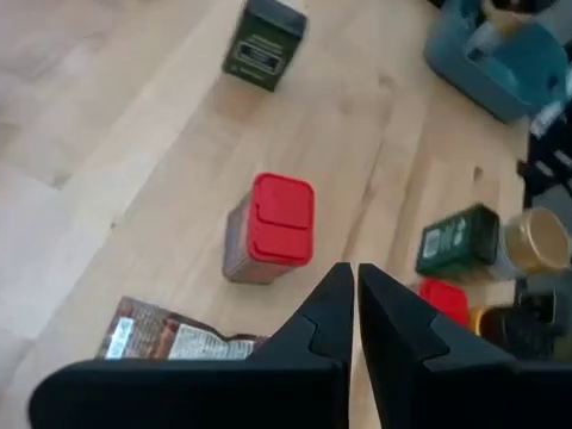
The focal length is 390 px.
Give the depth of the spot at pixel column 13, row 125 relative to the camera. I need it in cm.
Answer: About 30.5 centimeters.
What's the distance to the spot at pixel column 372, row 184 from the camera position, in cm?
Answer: About 42.0 centimeters.
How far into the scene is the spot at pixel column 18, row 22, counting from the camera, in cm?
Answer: I'd estimate 33.3 centimeters.
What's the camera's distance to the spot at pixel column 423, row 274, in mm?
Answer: The spot at pixel column 423, row 274 sits about 397 millimeters away.
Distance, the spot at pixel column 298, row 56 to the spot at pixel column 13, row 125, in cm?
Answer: Roughly 28.2 centimeters.
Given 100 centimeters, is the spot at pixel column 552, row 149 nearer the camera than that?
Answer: yes
